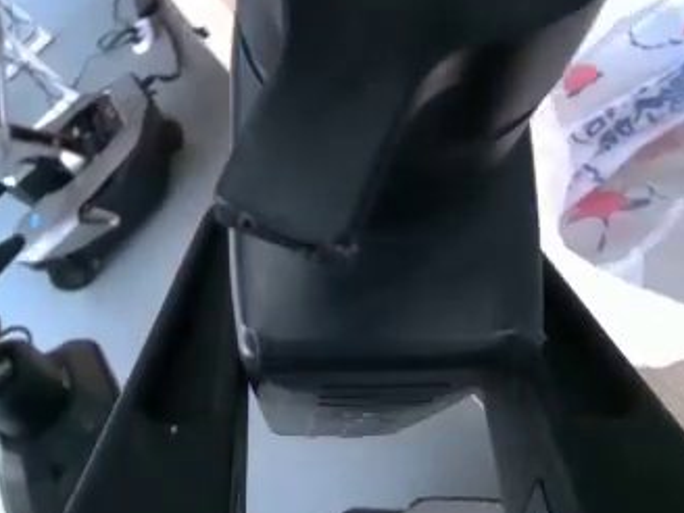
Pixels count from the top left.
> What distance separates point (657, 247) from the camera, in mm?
509 mm
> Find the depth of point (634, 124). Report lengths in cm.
52.9 cm
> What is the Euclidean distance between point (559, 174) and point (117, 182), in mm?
1805 mm
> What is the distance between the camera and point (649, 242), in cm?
51.6 cm
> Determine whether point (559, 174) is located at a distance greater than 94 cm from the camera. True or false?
False
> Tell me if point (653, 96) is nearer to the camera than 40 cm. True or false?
False
